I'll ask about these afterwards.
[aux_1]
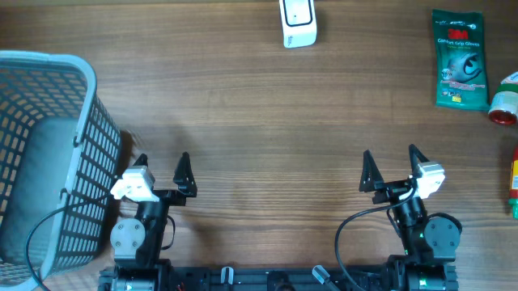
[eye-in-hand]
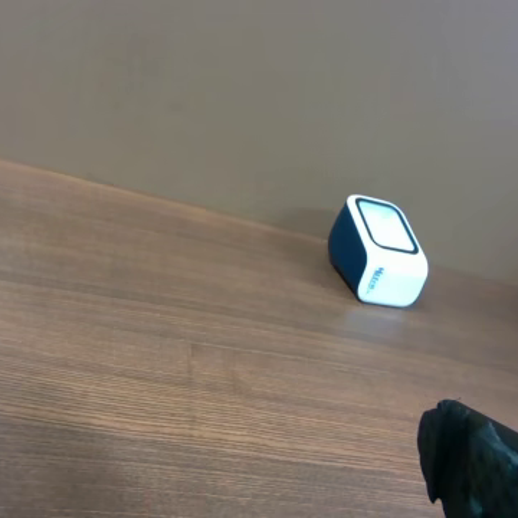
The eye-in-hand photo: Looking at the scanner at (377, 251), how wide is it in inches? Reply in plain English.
For the scanner at (377, 251), the width is 3.9 in.
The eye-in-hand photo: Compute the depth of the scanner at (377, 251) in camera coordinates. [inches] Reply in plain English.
The camera is separated from the scanner at (377, 251) by 20.6 in.
